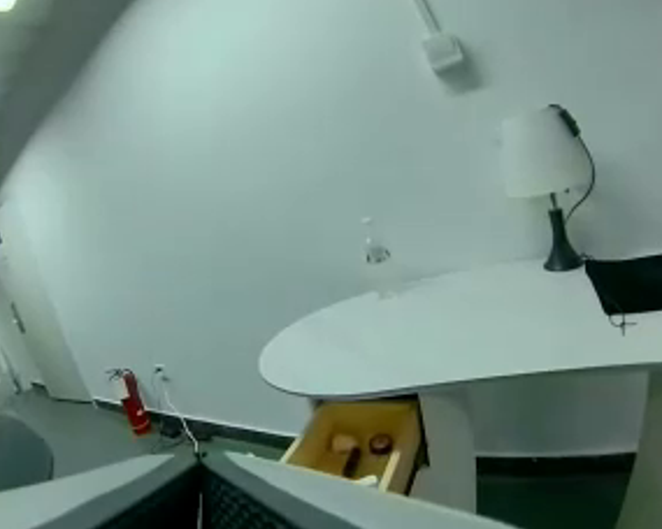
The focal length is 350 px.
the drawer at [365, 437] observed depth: 0.76 m
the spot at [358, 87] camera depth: 0.97 m
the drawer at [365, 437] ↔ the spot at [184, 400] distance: 1.43 m
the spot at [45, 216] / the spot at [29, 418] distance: 2.23 m
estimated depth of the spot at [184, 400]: 1.80 m
